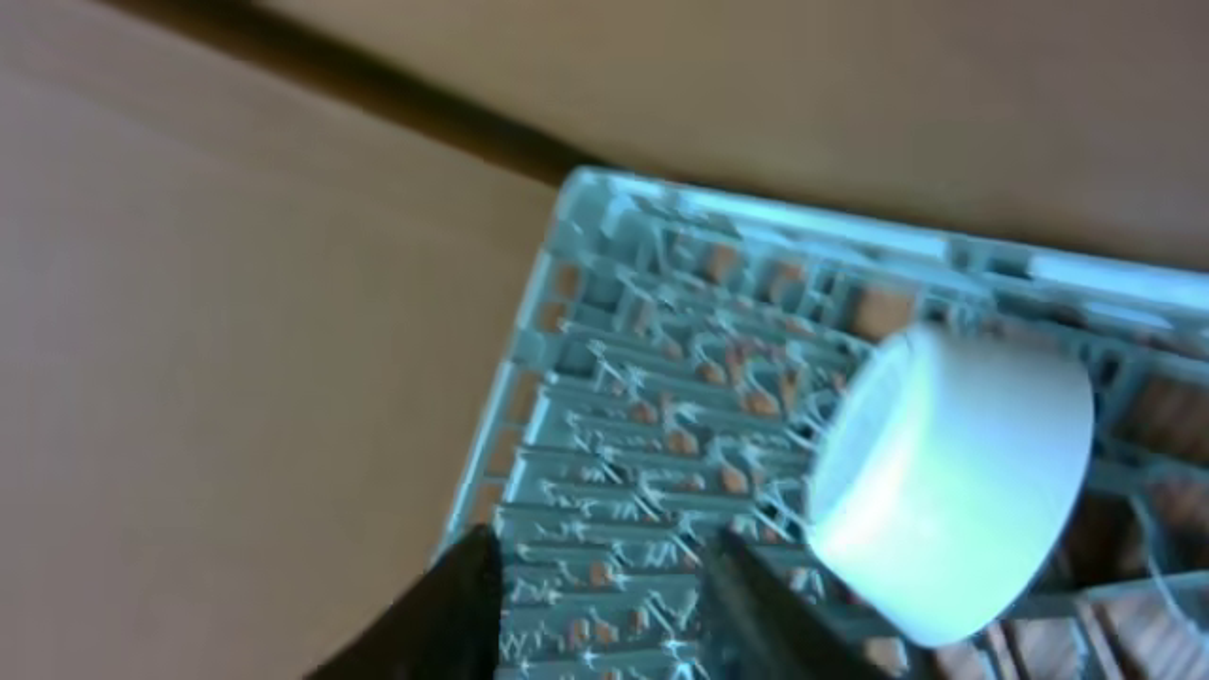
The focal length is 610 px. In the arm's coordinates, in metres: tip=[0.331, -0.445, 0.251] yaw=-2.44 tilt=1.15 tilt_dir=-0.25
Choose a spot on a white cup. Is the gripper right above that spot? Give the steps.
White cup: at (951, 471)
Going straight down, the gripper lands at: (1012, 582)
Offset right in the image ≈ -0.009 m
Offset up in the image ≈ 0.034 m
Image right, in the arm's axes = (cos(yaw), sin(yaw)) = (cos(-2.44), sin(-2.44)) = (-0.764, -0.645)
Image up, in the arm's axes = (-sin(yaw), cos(yaw)) = (0.645, -0.764)
Move = offset right × image right + offset up × image up = -0.009 × (-0.764, -0.645) + 0.034 × (0.645, -0.764) = (0.029, -0.020) m
Target = tip + move = (0.331, -0.445) + (0.029, -0.020) = (0.360, -0.465) m
Distance to move = √(0.029² + (-0.020)²) = 0.035 m
Lined up (within 0.02 m)? 0.035 ≥ 0.02, so no
